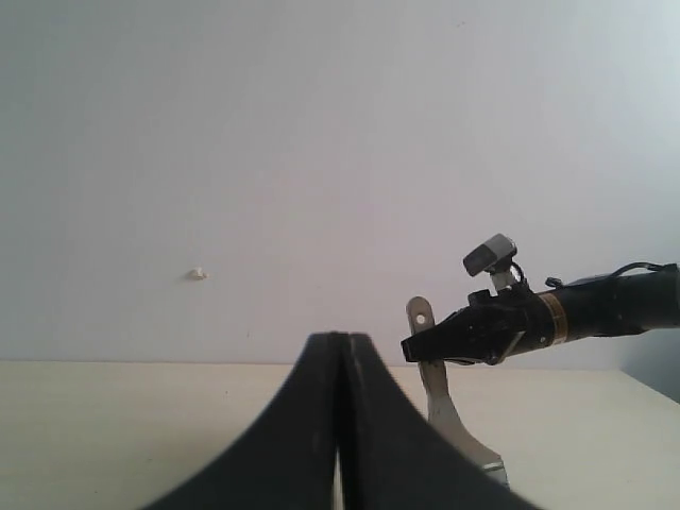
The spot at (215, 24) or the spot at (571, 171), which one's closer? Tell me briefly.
Looks like the spot at (215, 24).
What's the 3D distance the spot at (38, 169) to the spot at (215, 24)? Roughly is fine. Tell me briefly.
Best guess: 10 in.
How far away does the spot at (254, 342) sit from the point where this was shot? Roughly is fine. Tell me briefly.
28 in or so.
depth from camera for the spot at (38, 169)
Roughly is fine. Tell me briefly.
Approximately 23 in.
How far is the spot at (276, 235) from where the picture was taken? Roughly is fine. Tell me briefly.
27 in, roughly.
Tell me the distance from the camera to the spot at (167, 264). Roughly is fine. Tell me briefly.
Somewhere near 26 in.
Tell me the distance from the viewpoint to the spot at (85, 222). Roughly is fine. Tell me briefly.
About 24 in.
